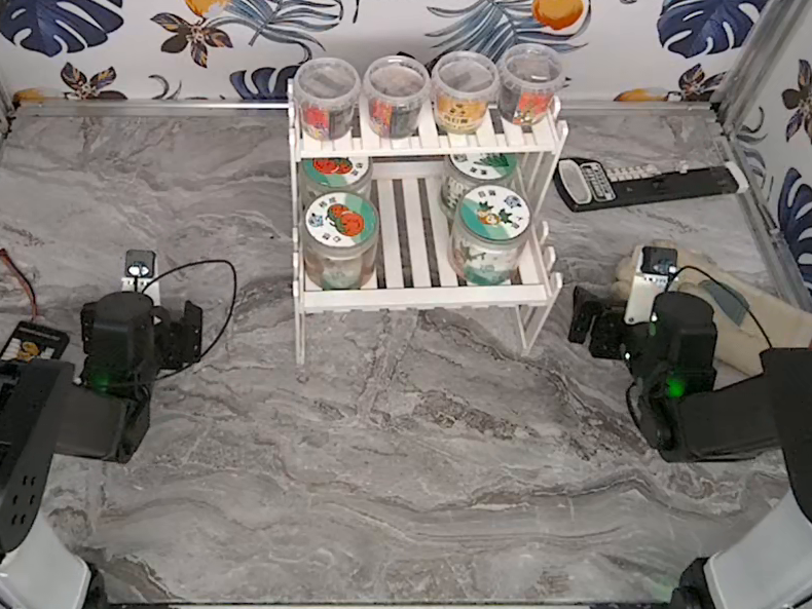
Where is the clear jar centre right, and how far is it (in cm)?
(532, 77), 79.8 cm
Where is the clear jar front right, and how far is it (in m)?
(466, 84), 0.795 m
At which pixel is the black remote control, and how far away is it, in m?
(580, 183), 1.140 m
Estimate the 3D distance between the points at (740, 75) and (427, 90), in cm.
70.0
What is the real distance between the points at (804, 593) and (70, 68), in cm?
113.2
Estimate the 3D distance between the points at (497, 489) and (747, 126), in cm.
76.4
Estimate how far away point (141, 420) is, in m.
0.748
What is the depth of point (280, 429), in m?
0.910
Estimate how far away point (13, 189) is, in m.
1.148
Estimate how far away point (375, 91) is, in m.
0.779
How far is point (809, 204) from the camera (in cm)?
108.4
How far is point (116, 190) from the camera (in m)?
1.138
